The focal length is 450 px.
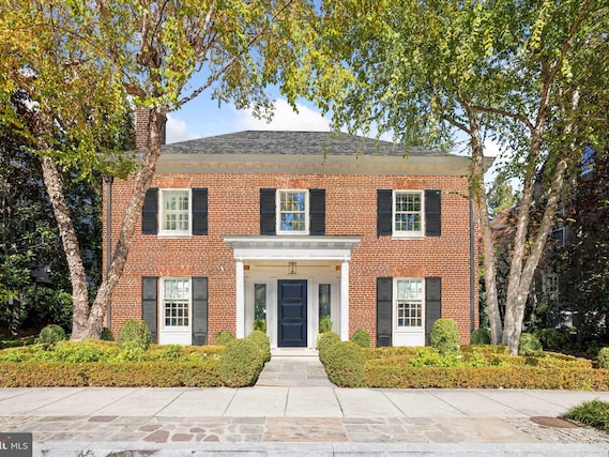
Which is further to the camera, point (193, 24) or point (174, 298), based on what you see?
point (174, 298)

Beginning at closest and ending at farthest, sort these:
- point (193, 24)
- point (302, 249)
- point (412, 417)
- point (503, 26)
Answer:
point (412, 417) < point (503, 26) < point (193, 24) < point (302, 249)

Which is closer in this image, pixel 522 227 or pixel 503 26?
pixel 503 26

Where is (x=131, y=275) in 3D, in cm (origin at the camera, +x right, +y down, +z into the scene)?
(-610, 166, 1593)

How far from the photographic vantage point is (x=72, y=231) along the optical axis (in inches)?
525

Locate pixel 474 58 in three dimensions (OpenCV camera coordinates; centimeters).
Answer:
(386, -386, 1036)

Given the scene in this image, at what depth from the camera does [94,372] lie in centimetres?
959

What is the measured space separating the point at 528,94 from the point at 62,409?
43.6 ft

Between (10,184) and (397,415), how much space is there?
1829cm

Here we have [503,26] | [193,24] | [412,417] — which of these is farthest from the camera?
[193,24]

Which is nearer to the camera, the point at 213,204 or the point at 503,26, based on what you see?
the point at 503,26

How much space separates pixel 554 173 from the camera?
12087 mm

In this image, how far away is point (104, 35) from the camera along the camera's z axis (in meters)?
11.2

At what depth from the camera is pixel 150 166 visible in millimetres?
12566

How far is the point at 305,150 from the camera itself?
16.8 meters

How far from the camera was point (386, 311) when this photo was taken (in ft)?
52.8

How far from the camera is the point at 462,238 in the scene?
54.3 ft

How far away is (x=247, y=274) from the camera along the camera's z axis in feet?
54.8

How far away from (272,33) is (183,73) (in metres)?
3.36

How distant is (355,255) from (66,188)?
13461 mm

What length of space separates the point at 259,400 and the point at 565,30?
1014cm

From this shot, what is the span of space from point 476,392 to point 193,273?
400 inches

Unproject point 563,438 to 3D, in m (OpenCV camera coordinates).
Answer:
(3.56, 2.89, 6.29)
